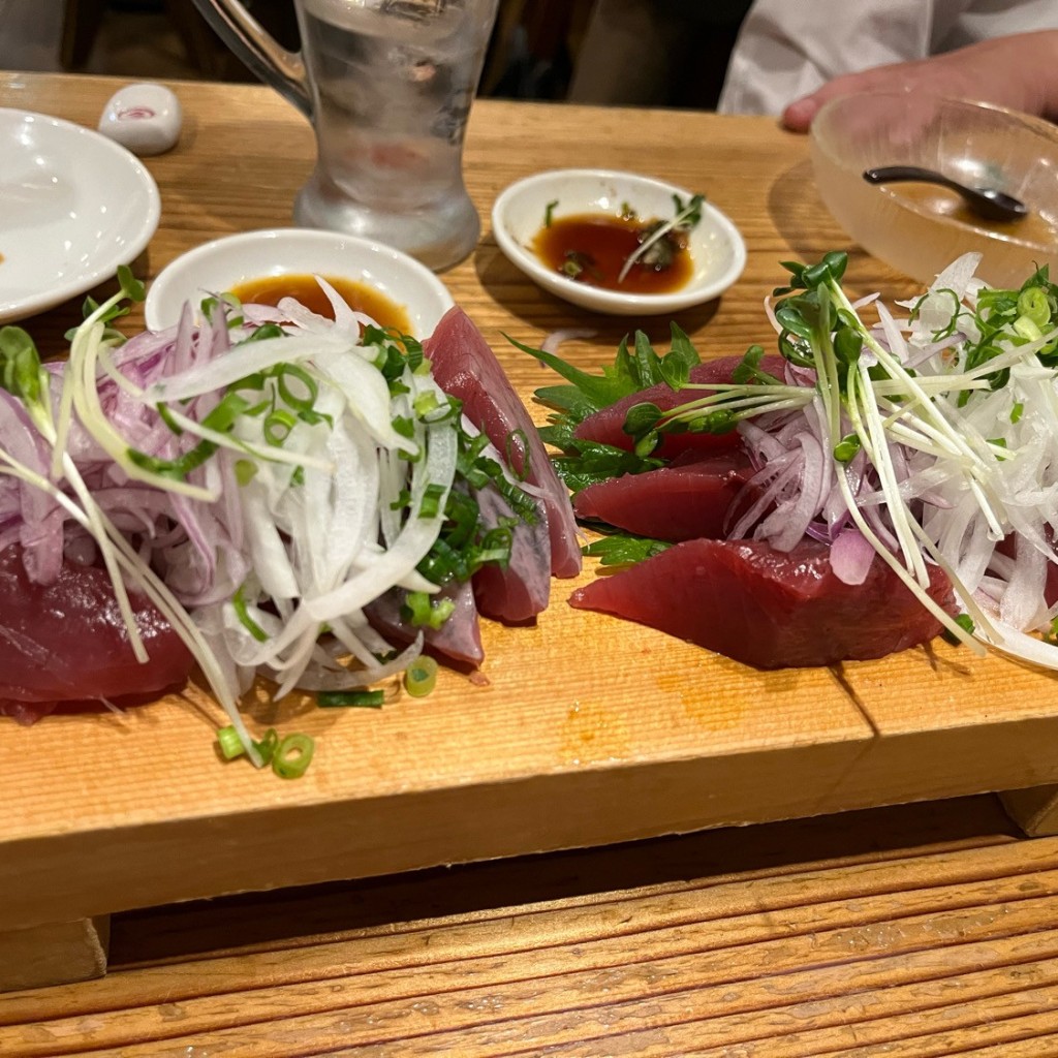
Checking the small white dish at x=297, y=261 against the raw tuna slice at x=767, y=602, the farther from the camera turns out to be the small white dish.
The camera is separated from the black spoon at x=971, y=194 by 54.5 cm.
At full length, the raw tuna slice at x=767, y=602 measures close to 9.2 cm.
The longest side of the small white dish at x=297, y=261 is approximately 9.4 cm.
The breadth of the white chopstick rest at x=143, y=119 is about 2.9 cm.
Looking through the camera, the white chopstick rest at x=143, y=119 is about 53.0 cm away.
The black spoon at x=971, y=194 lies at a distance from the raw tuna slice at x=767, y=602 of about 26.3 cm.
